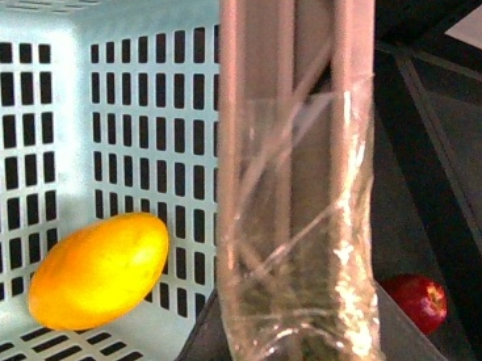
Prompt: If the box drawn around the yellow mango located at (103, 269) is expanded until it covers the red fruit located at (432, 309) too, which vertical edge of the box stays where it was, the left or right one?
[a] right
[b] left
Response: [b]

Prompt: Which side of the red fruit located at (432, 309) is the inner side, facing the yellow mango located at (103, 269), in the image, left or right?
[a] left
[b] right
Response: [a]

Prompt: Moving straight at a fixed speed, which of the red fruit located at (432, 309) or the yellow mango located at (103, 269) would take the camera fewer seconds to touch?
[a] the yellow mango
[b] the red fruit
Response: [a]

